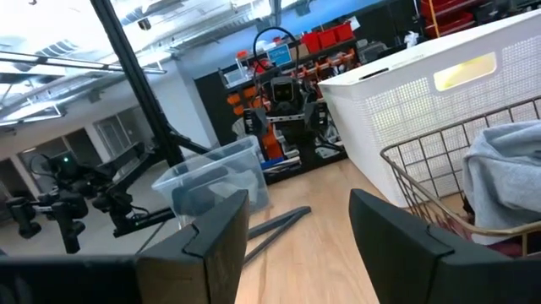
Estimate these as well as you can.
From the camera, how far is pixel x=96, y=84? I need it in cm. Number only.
524.7
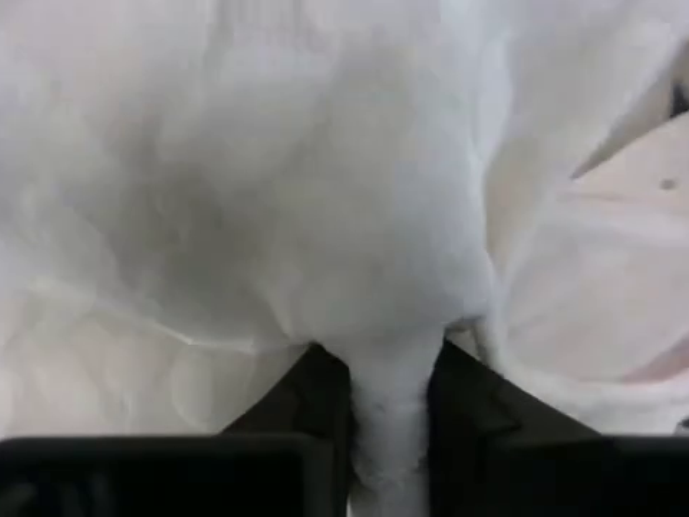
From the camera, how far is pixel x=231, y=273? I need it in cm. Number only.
10.1
